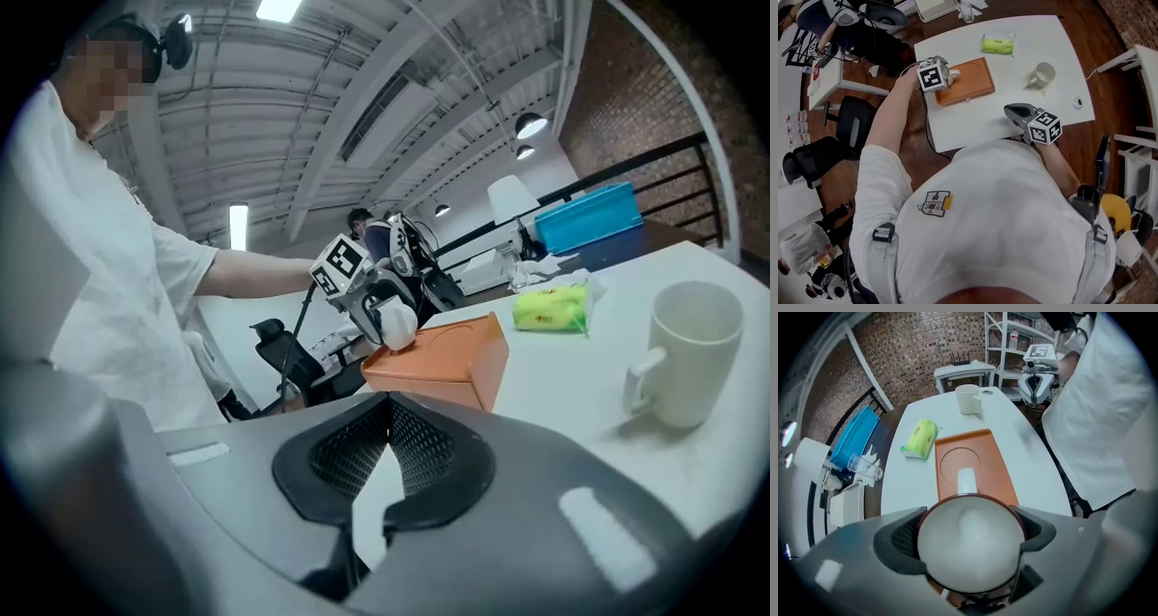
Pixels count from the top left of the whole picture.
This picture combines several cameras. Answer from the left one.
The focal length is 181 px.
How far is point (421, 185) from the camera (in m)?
4.416
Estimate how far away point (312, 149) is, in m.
2.016
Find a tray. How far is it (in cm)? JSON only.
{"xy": [445, 354], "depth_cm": 25.8}
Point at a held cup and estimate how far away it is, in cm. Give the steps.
Position in the image: (391, 322)
Endpoints: (393, 297), (402, 349)
Apparent span = √((402 - 393)² + (349 - 297)²) = 53 px
Real span ≈ 9.5 cm
Depth = focal length × real span / apparent span = 181 × 9.5 / 53 = 32.4 cm
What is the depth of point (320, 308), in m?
3.746
